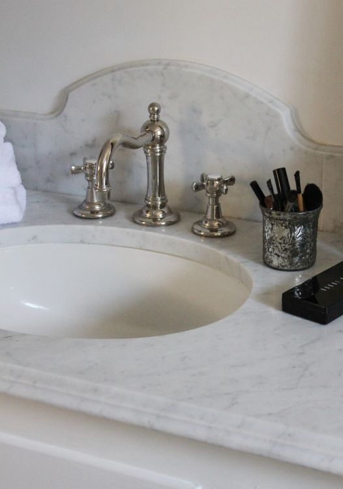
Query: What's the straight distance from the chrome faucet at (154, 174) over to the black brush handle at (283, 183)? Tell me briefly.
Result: Around 0.27 metres, point to point.
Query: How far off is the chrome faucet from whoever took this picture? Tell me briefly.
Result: Estimated at 1.80 metres.
